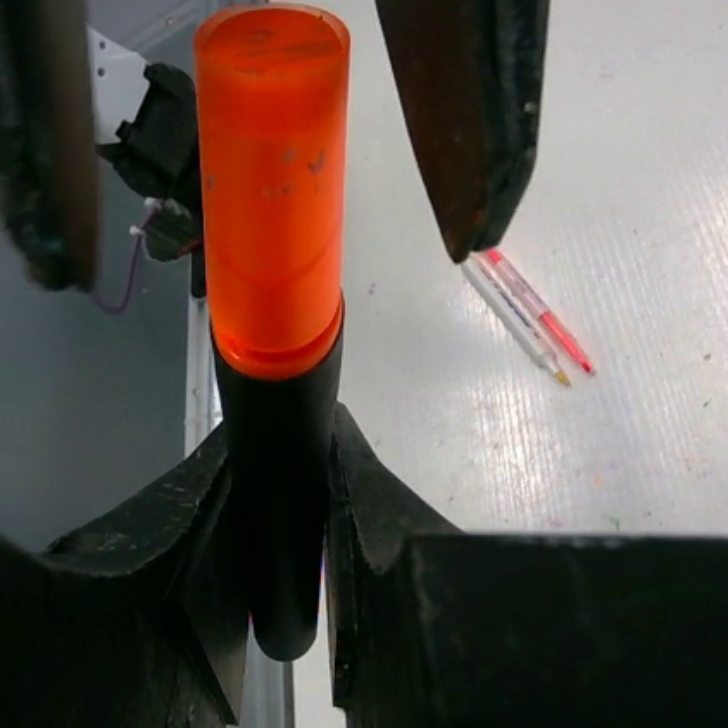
- What's the span of the orange cap along its longest direction? Use m.
= 0.041
- Please work out how wide the orange cap is. Use m.
= 0.015
